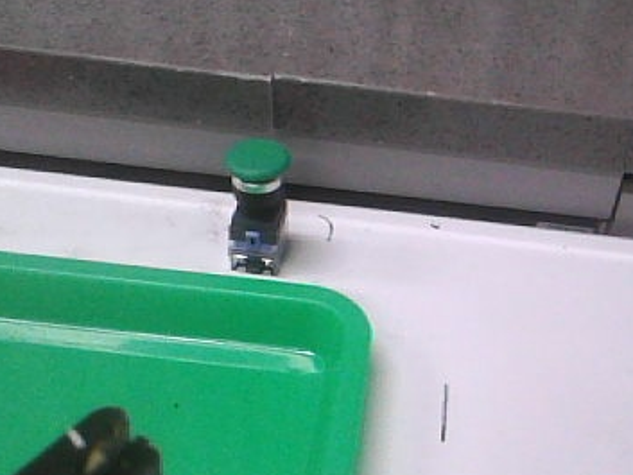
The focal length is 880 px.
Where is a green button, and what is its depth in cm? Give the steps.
Position in the image: (255, 162)
Edge pixels: (226, 160), (289, 160)
Size in the image = 289 - 226 = 63 px
Real size ≈ 3.5 cm
Depth = focal length · real size / size in the image = 880 · 3.5 / 63 = 48.9 cm
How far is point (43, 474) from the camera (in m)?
0.093
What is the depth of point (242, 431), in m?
0.439
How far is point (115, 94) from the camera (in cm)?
55.3
